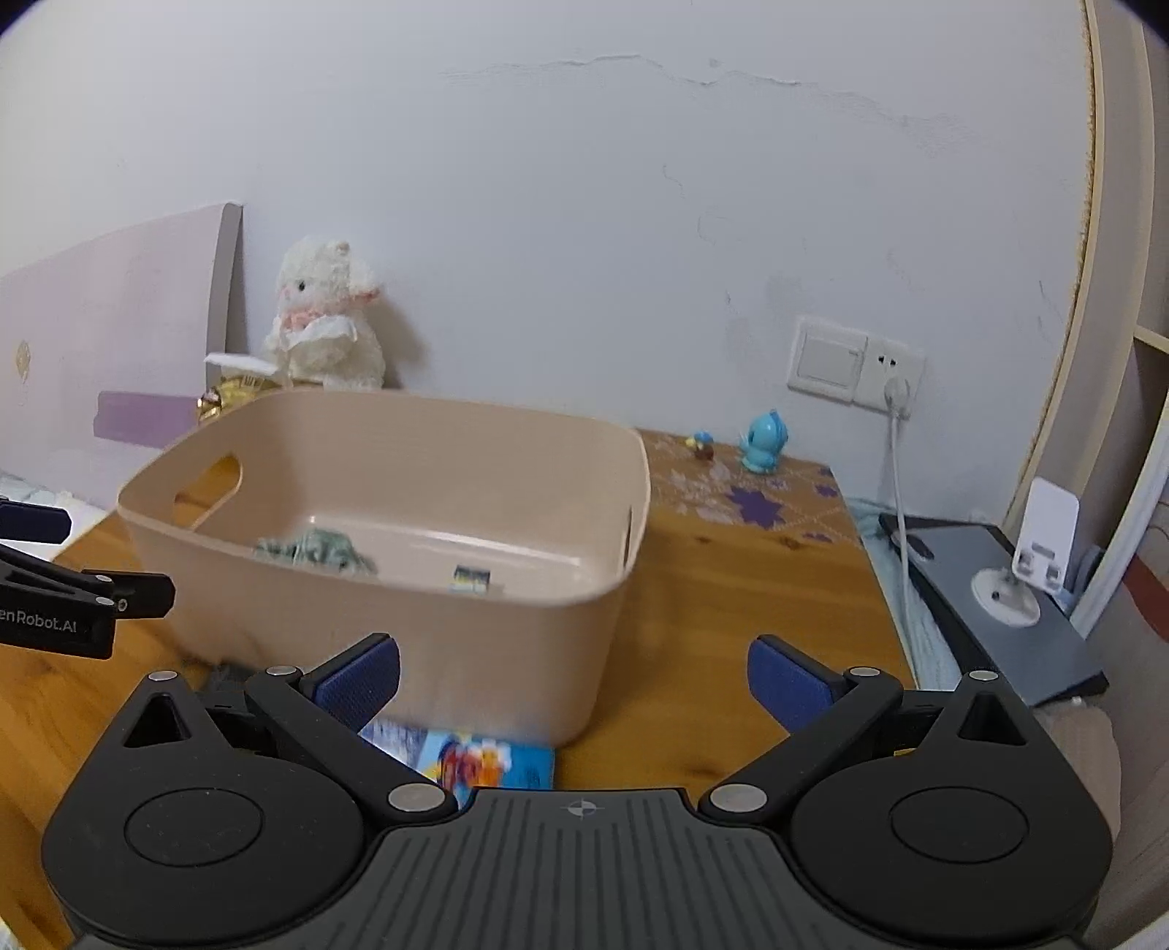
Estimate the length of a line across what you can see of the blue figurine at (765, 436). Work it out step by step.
Real span ~ 7.4 cm
Edge pixels: (751, 471), (776, 411)
Span in the image = sqrt((776 - 751)**2 + (471 - 411)**2) = 65 px
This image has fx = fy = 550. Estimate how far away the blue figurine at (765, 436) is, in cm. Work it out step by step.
Depth = focal length * real span / span in the image = 550 * 7.4 / 65 = 62.6 cm
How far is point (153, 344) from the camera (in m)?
0.64
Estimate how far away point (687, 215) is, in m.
0.55
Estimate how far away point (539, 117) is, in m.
0.51
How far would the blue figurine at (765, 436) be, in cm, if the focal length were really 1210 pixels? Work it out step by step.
Depth = focal length * real span / span in the image = 1210 * 7.4 / 65 = 137.8 cm
